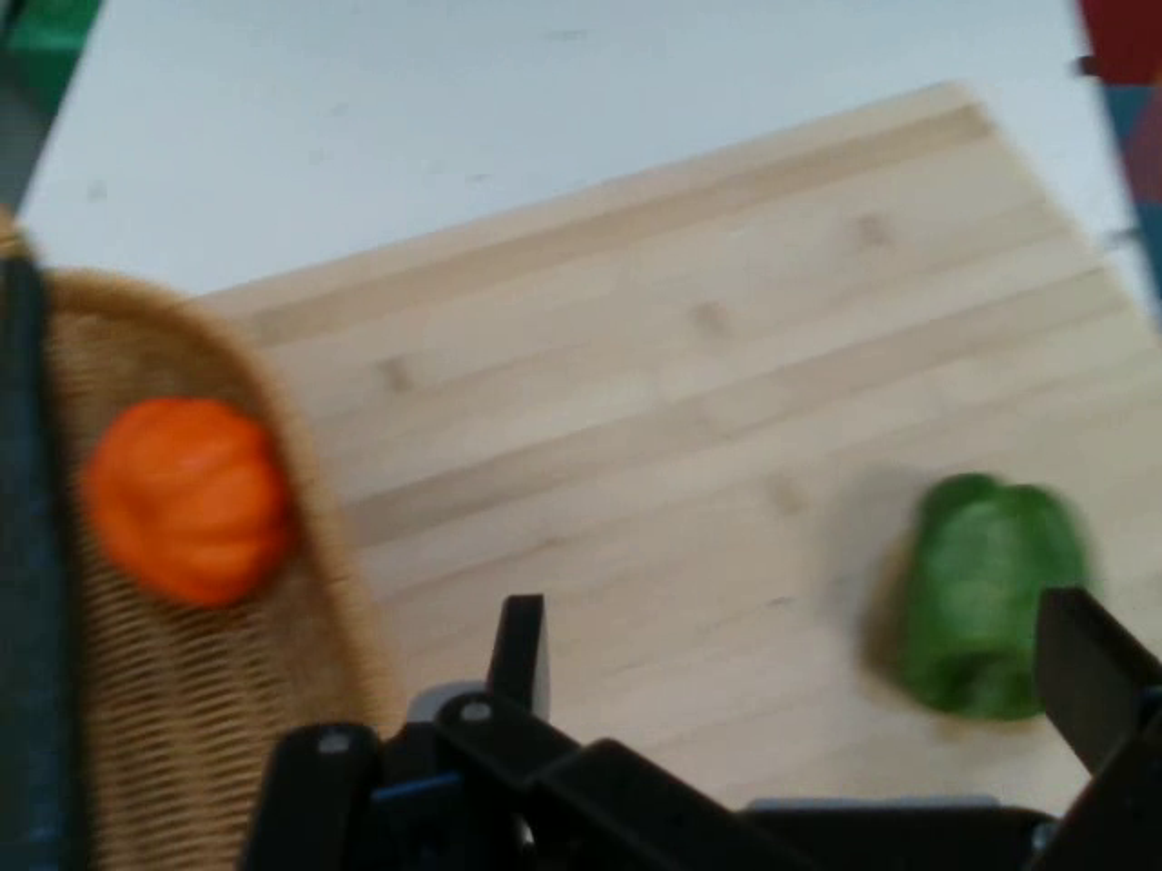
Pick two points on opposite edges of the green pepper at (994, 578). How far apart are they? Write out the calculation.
Physical span ≈ 9.0 cm
Edges: (956, 716), (1020, 485)
Span in the image = √((1020 - 956)² + (716 - 485)²) = 240 px
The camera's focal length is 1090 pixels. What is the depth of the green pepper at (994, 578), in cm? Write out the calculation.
Distance = focal length × physical span / span in the image = 1090 × 9.0 / 240 = 40.9 cm
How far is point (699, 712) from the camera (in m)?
0.433
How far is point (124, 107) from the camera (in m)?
0.649
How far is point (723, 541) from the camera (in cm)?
46.9
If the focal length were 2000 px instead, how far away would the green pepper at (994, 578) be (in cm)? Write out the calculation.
Distance = focal length × physical span / span in the image = 2000 × 9.0 / 240 = 75.0 cm
